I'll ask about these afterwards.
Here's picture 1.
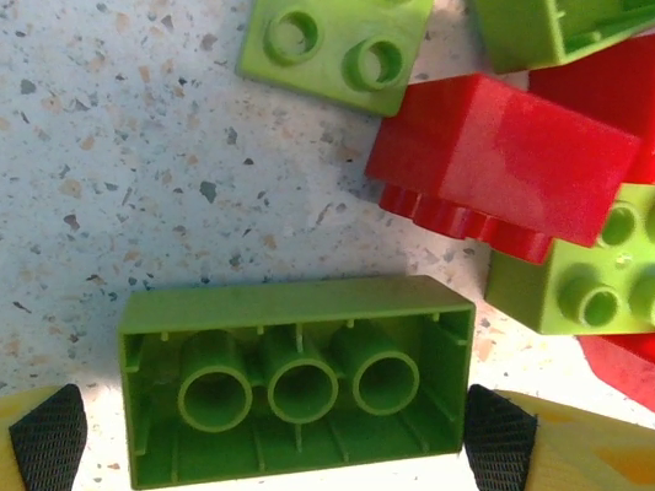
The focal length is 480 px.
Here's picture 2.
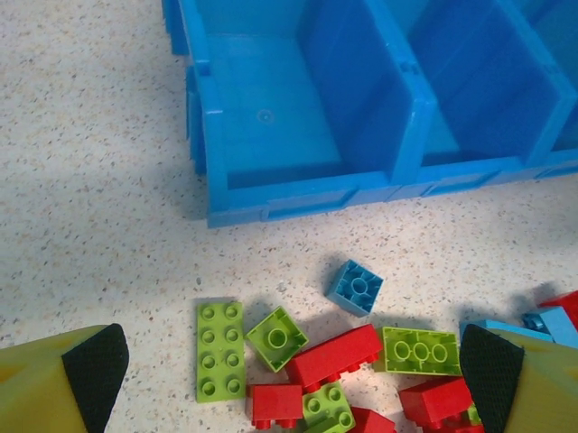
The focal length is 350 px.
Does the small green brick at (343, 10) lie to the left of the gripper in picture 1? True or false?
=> false
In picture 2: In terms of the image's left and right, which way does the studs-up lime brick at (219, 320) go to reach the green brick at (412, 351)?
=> right
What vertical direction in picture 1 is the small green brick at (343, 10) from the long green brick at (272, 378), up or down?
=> up
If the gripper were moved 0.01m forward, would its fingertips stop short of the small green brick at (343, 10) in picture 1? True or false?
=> true
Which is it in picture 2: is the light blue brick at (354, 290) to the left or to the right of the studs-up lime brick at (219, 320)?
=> right
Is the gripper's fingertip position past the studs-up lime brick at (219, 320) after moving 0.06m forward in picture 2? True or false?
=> false
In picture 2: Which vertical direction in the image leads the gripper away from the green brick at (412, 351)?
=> up
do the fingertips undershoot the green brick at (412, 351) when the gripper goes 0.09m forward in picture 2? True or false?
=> true
